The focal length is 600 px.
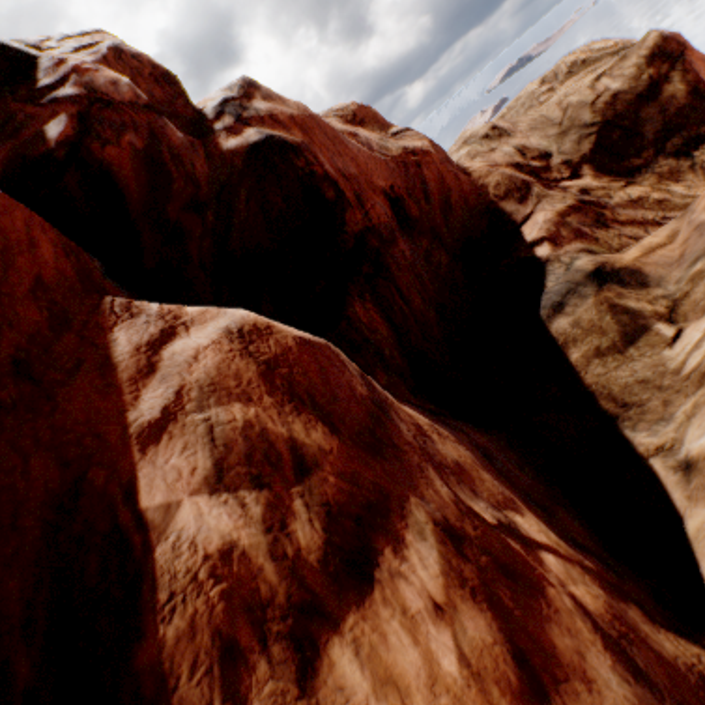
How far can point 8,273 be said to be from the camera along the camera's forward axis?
4.85 meters

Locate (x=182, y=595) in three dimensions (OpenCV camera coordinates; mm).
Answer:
(-901, 1274, 3263)

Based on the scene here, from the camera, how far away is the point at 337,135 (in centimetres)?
1135

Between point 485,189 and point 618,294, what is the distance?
229 inches

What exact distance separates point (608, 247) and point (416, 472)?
340 inches

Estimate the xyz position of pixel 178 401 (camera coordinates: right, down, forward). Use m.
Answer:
(-1.26, 0.34, 4.36)

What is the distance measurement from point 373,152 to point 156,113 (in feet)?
18.3

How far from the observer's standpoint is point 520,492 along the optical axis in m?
6.54

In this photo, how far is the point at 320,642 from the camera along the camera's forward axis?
10.4 feet

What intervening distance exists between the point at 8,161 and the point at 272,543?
231 inches

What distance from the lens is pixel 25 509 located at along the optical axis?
3789mm

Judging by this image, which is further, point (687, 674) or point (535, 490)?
point (535, 490)

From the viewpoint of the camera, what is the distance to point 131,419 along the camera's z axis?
4.25 metres

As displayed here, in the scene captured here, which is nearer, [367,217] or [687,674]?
[687,674]

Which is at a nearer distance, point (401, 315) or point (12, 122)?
point (12, 122)

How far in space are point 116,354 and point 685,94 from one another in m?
15.3

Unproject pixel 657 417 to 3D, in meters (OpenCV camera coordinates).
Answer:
(3.77, 0.78, 7.52)

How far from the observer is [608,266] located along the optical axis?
10.1 meters

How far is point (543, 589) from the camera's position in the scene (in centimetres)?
424

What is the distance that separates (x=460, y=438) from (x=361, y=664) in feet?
11.9

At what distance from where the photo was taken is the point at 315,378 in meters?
4.98

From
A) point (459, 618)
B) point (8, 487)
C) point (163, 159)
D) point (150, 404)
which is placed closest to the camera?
point (459, 618)

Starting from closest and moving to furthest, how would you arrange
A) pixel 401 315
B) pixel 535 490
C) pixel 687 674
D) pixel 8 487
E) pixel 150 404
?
pixel 8 487
pixel 150 404
pixel 687 674
pixel 535 490
pixel 401 315
